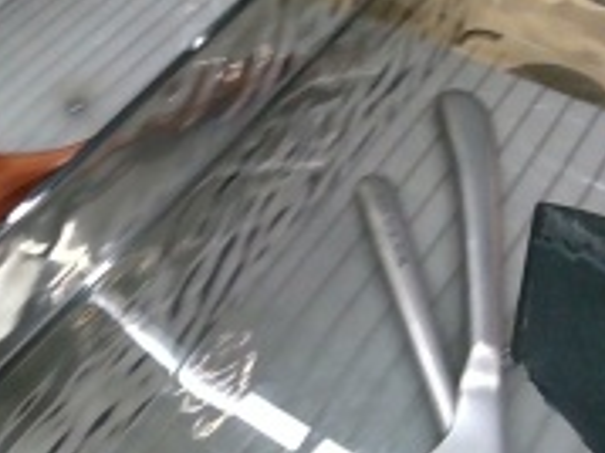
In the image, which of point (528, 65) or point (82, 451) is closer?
point (82, 451)

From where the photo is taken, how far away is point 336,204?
0.25 meters

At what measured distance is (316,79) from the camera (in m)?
0.21

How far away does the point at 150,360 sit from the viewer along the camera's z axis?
0.653 feet

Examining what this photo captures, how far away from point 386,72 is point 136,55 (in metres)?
0.11

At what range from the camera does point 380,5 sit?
224 mm

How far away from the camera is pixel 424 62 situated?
282 millimetres

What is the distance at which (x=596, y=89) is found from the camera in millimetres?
289

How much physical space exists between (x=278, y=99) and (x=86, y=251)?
0.07 meters

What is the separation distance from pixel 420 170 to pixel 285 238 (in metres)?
0.06

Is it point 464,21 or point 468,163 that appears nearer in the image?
point 468,163

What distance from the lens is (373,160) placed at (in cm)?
26.7

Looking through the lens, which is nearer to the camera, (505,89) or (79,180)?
(79,180)

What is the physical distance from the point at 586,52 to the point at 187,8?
6.22 inches

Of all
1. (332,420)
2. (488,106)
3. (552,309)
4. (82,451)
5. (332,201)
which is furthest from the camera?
(488,106)

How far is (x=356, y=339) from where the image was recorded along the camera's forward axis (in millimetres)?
226

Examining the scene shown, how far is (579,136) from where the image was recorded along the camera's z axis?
276 mm

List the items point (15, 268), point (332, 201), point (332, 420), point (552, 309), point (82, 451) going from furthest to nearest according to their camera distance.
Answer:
point (332, 201) → point (332, 420) → point (82, 451) → point (15, 268) → point (552, 309)

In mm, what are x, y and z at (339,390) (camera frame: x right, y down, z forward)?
(10, 47, 217)

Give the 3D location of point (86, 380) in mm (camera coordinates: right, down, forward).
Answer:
(-52, 37, 173)

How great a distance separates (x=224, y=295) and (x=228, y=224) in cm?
3.1

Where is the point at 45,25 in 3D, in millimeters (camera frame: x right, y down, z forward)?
(-112, -88, 304)

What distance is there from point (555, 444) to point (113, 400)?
119 millimetres
